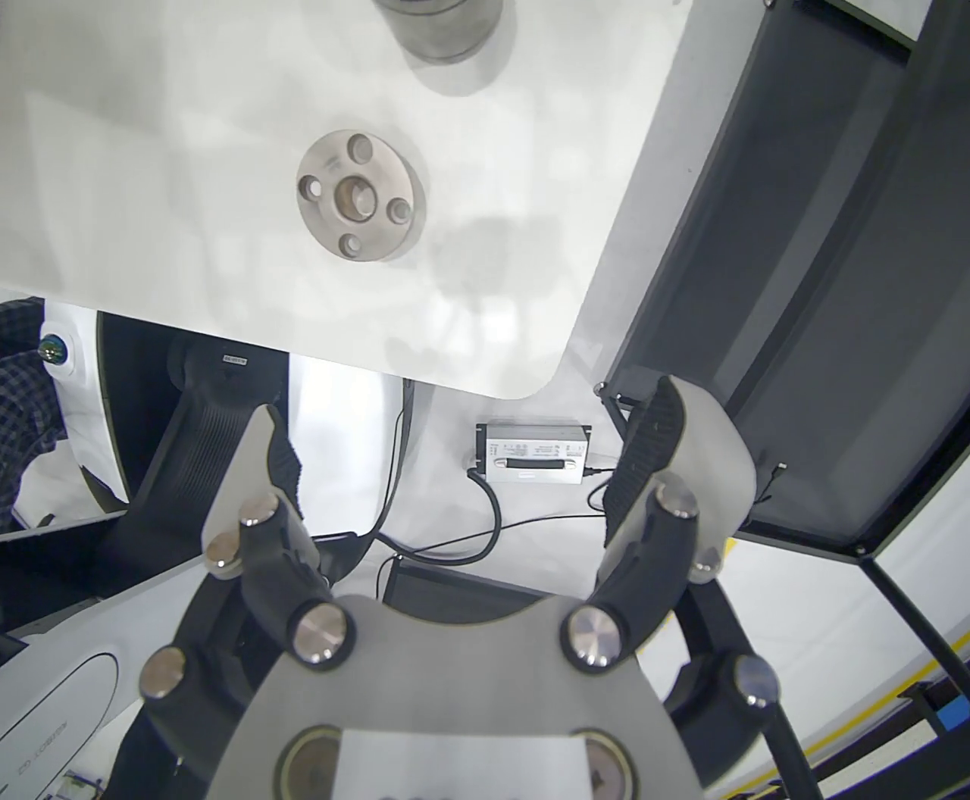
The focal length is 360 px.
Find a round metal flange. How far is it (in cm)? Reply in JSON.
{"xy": [358, 195], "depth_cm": 17.0}
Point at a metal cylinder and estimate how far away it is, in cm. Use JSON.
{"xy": [445, 32], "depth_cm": 12.5}
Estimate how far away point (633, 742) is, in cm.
4.5
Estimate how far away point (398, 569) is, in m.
1.132
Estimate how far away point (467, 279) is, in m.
0.202
